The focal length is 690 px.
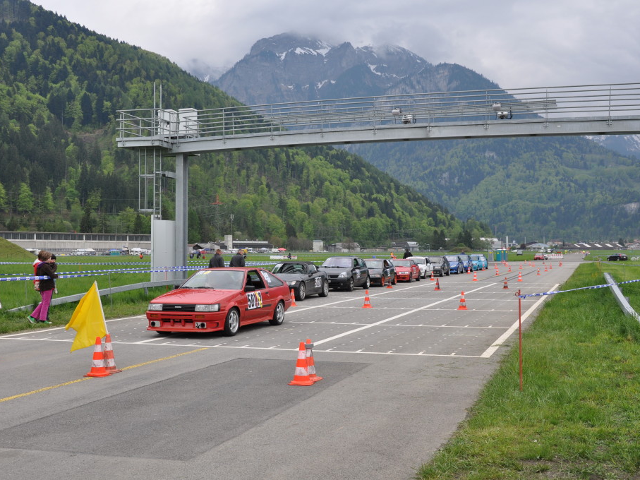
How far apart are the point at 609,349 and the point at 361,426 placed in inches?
236

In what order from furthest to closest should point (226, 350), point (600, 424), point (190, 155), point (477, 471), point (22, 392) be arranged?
1. point (190, 155)
2. point (226, 350)
3. point (22, 392)
4. point (600, 424)
5. point (477, 471)

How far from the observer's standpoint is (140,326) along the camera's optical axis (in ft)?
54.2

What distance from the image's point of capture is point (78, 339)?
1058cm

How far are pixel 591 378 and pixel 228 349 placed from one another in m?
6.42

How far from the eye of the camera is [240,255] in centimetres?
2333

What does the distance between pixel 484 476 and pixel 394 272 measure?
30.6 metres

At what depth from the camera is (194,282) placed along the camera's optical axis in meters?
15.9

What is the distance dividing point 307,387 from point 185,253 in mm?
20072

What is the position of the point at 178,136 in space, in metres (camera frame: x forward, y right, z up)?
(28.64, -5.88, 4.28)

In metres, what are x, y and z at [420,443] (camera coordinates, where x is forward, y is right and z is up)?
(6.37, 0.92, -1.88)

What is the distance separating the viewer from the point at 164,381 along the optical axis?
375 inches

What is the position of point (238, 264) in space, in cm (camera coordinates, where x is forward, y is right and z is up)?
(2328, -276, -82)

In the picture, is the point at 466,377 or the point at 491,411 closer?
the point at 491,411

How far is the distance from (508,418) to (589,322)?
28.4 ft

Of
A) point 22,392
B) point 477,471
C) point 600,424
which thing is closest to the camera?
point 477,471

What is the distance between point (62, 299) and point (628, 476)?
1630 cm

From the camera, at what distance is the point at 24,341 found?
46.3 ft

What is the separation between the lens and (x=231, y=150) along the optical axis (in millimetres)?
28127

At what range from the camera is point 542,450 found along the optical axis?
19.4 feet

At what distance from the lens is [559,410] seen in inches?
288

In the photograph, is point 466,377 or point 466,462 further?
point 466,377

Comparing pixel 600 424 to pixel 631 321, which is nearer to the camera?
pixel 600 424
